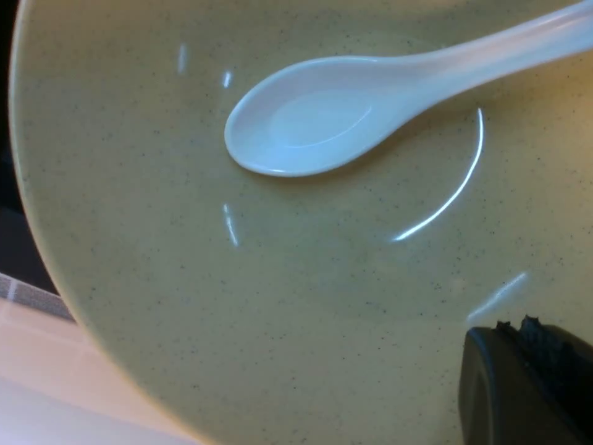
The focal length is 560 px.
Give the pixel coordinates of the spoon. column 304, row 123
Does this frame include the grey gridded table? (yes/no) no
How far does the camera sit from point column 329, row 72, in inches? 8.6 inches
